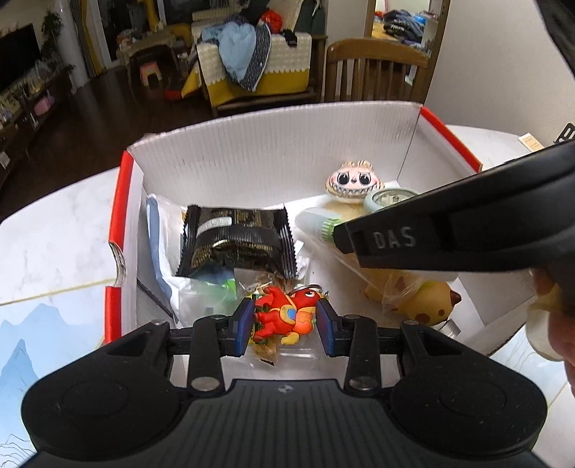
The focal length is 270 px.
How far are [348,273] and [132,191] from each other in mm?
188

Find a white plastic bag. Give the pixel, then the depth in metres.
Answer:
[165, 230], 0.173 metres

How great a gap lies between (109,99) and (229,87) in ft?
5.94

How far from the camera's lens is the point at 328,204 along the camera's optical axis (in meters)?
0.24

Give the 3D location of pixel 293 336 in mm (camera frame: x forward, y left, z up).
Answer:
(146, -5, -55)

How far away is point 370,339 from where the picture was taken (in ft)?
0.27

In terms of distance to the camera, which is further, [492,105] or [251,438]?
[492,105]

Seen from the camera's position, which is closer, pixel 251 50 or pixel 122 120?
pixel 251 50

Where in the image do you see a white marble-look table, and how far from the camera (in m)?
(54, 223), 0.270 m

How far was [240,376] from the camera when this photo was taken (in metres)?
0.18

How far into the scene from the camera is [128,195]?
15.7 cm

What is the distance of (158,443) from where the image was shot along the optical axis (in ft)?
0.12

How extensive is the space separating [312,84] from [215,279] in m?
1.86

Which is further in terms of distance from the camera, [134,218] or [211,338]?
[134,218]

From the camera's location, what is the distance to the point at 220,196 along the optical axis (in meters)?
0.24

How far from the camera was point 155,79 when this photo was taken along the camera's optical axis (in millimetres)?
2335

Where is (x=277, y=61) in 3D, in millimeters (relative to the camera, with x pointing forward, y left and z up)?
(1365, 45, 1077)

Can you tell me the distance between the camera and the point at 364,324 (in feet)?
0.32

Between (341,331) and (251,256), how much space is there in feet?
0.27
